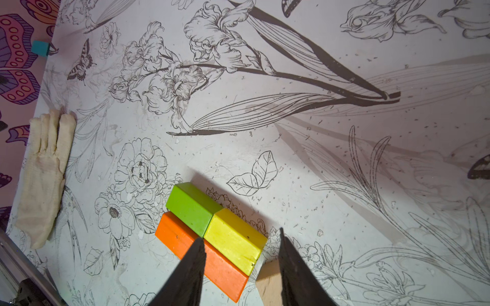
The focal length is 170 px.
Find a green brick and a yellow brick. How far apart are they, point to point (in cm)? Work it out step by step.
Green brick: at (191, 205), depth ≈ 19.8 cm
Yellow brick: at (230, 234), depth ≈ 17.9 cm
Difference across the image ≈ 5.1 cm
Depth difference = 19.8 − 17.9 = 1.9 cm
Distance = √(difference across the image² + depth difference²) = √(5.1² + 1.9²) = 5.4 cm
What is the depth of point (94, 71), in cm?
32.8
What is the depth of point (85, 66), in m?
0.34
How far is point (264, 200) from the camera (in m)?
0.20
